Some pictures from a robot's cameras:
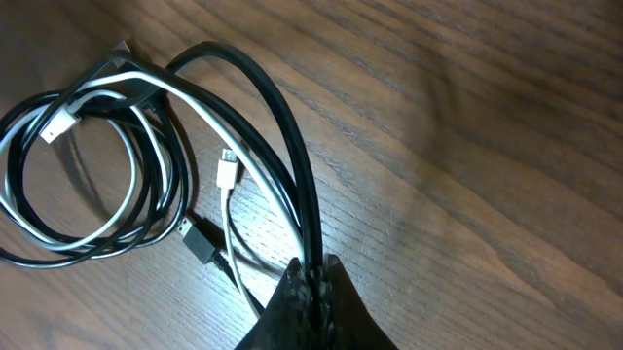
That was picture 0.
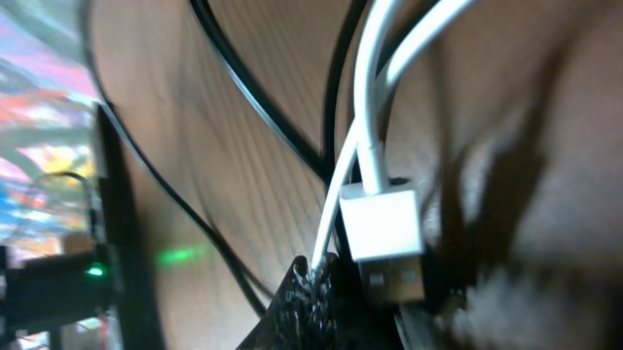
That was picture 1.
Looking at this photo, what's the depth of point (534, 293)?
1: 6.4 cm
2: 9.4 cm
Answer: 1: 6.4 cm
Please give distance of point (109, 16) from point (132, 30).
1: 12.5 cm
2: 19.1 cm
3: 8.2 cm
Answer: 1: 12.5 cm
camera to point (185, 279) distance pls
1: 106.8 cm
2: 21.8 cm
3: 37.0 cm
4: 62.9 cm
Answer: 2: 21.8 cm
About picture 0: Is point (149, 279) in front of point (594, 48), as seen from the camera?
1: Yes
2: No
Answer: 2: No
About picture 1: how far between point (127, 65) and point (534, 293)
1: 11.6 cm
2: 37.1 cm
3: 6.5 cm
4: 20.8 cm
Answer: 2: 37.1 cm
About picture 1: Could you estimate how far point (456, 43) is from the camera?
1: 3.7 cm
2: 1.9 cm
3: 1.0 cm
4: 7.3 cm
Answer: 4: 7.3 cm
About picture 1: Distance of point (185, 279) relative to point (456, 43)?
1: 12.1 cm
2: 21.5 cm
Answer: 2: 21.5 cm
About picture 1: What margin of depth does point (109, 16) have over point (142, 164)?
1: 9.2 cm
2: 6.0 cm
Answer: 1: 9.2 cm
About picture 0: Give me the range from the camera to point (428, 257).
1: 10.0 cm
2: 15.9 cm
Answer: 2: 15.9 cm
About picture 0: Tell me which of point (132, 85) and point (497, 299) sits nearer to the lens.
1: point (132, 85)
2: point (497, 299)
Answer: 2: point (497, 299)
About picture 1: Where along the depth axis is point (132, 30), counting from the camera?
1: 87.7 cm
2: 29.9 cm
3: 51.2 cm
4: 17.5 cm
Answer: 2: 29.9 cm
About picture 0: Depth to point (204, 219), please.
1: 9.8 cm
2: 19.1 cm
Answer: 2: 19.1 cm
